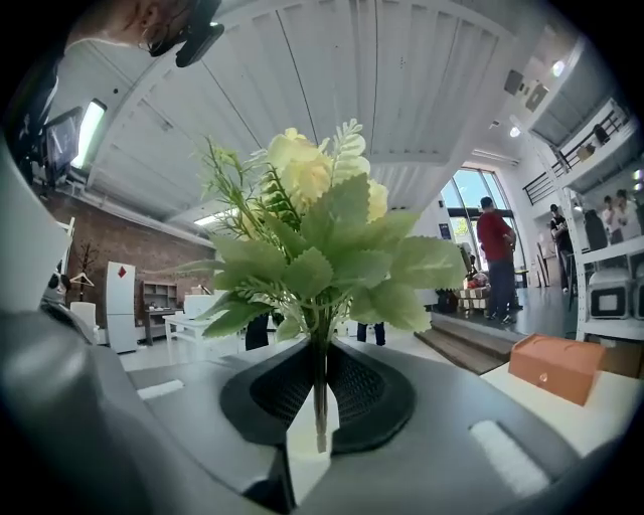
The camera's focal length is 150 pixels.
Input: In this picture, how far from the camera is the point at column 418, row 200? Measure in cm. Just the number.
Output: 281
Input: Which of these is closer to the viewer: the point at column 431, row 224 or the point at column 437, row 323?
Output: point at column 437, row 323
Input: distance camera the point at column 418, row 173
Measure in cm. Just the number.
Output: 221
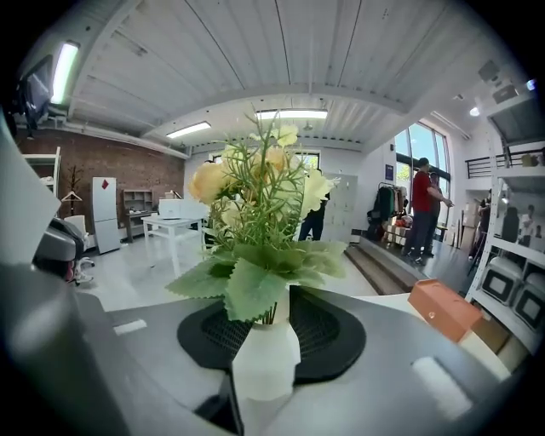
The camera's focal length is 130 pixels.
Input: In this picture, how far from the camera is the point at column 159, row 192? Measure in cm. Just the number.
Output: 318
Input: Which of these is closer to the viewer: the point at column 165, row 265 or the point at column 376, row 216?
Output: point at column 165, row 265
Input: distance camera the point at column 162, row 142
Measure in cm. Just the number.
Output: 281
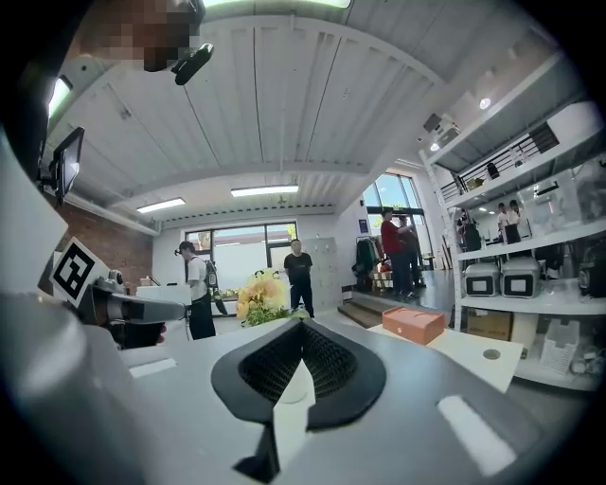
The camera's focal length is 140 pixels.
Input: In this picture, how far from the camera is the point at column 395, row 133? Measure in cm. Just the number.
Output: 156
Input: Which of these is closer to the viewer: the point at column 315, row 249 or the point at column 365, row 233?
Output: point at column 315, row 249
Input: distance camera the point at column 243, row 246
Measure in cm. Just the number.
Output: 395
